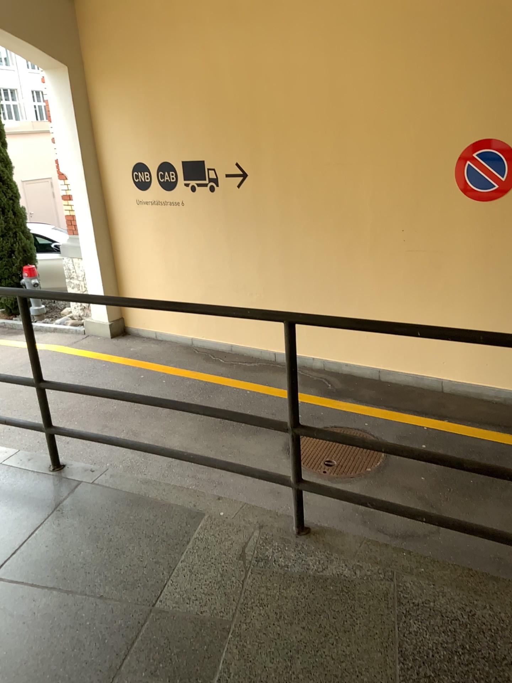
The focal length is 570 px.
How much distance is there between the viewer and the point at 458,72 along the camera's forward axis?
15.1 ft

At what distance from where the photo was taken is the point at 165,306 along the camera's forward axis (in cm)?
226

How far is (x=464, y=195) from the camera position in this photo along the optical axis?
4.83 meters

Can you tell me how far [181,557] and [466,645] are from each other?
105 cm

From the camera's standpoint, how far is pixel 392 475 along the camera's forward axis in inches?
162

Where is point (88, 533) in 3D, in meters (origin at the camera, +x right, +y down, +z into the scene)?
(-0.70, 0.83, 2.37)

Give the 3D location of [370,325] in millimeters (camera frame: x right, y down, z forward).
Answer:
(412, -30, 2020)

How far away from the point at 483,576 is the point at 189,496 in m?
1.26

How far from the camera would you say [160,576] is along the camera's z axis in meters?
2.12

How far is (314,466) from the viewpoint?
14.3ft

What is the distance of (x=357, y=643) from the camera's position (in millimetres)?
1796

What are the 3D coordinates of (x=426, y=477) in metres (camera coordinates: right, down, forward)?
(1.21, 1.01, 4.00)

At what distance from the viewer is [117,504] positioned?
8.36ft

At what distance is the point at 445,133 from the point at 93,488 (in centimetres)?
407

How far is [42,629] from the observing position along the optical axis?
6.30 ft

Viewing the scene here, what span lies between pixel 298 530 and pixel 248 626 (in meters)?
0.50

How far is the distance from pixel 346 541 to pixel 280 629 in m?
0.49
